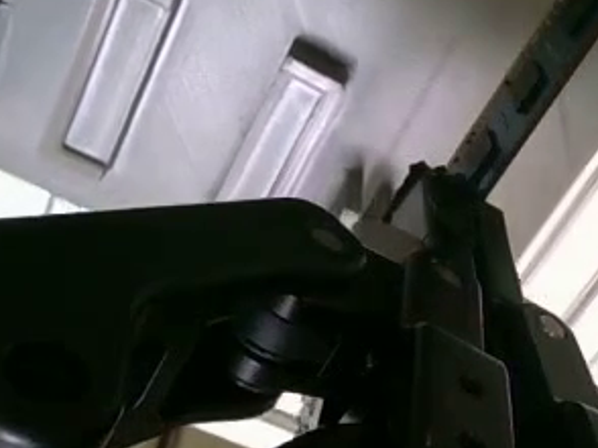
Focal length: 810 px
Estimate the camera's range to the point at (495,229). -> approx. 5.7 in
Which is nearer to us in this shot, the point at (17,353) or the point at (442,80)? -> the point at (17,353)
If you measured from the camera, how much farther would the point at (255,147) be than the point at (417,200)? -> approx. 3.0 in
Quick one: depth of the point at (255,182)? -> approx. 9.0 in
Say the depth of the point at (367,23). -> approx. 8.4 in
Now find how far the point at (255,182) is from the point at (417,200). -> approx. 3.4 in
